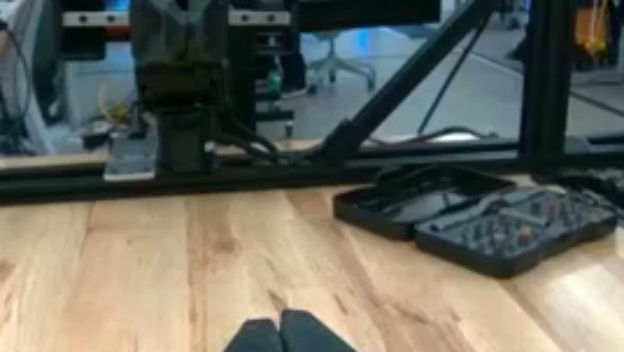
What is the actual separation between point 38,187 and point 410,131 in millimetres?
461

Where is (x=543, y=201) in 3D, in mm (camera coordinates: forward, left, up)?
(680, -196, -23)

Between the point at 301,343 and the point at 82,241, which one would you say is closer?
the point at 301,343

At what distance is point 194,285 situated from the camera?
0.564m

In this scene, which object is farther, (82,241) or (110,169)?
(110,169)

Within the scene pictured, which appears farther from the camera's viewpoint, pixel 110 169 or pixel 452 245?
pixel 110 169

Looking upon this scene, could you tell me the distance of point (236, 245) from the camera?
2.080 ft

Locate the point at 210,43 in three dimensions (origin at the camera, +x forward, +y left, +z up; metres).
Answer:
(0.565, 0.077, 0.099)

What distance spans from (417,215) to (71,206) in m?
0.331

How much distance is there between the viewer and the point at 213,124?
76.3cm

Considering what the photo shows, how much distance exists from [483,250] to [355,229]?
0.121 m

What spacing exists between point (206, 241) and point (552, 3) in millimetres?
416

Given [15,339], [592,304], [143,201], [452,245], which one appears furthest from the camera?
[143,201]

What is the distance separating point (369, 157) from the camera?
32.08 inches

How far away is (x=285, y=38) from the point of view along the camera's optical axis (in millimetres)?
640

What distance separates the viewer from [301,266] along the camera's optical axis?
595 mm

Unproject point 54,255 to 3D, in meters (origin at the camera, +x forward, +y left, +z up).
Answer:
(0.612, 0.217, -0.067)

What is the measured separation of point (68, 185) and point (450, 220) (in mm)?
375

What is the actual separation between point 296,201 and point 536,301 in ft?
0.852

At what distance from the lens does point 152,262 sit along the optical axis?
603 millimetres

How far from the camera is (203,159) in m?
0.767

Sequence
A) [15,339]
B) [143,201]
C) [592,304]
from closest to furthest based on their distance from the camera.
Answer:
[15,339] < [592,304] < [143,201]

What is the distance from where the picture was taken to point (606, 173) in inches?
33.84
